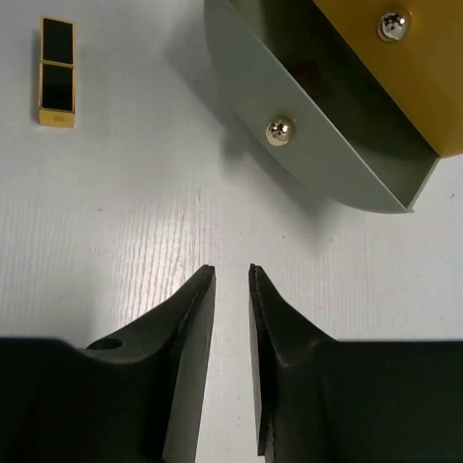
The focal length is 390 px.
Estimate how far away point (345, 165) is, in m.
0.285
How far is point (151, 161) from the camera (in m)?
0.304
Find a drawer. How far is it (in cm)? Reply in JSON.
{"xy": [449, 74], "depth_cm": 26.6}
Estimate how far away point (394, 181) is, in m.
0.302
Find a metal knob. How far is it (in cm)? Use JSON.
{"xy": [392, 29], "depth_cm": 25.5}
